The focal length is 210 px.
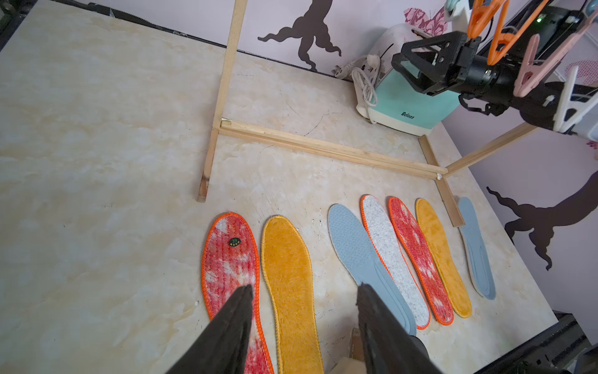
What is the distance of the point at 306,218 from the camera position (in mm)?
387

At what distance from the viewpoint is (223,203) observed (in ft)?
1.121

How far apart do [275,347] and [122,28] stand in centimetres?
61.9

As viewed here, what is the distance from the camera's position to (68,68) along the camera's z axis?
347mm

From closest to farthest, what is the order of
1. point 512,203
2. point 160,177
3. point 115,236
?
point 115,236
point 160,177
point 512,203

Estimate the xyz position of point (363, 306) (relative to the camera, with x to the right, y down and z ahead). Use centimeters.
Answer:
(2.6, 4.9, 8.6)

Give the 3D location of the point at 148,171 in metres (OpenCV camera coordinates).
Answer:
(-0.235, -0.011, 0.319)

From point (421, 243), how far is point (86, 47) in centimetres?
74.6

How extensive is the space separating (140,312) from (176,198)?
0.139 metres

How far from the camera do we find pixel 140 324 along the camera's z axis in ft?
0.788

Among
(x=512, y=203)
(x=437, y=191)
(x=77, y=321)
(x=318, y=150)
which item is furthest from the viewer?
(x=512, y=203)

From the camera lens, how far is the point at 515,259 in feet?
1.858

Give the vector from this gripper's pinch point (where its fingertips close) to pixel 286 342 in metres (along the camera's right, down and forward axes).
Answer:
(-0.020, 0.157, 0.187)

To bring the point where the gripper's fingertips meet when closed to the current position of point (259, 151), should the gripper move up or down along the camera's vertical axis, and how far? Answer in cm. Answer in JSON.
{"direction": "up", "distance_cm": 10.1}

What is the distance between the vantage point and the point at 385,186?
50.7 cm

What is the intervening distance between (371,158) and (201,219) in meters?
0.371

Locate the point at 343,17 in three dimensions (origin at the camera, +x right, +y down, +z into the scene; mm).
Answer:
(112, -408, 562)

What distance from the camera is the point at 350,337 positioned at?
1.045 ft

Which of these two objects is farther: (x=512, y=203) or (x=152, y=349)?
(x=512, y=203)

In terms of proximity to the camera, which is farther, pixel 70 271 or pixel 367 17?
pixel 367 17

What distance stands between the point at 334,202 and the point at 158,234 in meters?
0.299

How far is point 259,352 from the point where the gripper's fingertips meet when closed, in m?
0.238

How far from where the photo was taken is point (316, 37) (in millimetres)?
589

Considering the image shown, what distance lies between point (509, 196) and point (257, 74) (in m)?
0.859

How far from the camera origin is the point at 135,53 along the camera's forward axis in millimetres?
412

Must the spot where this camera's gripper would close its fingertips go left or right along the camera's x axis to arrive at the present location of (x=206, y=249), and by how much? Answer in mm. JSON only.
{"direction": "left", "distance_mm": 134}

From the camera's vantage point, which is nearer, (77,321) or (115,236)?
(77,321)
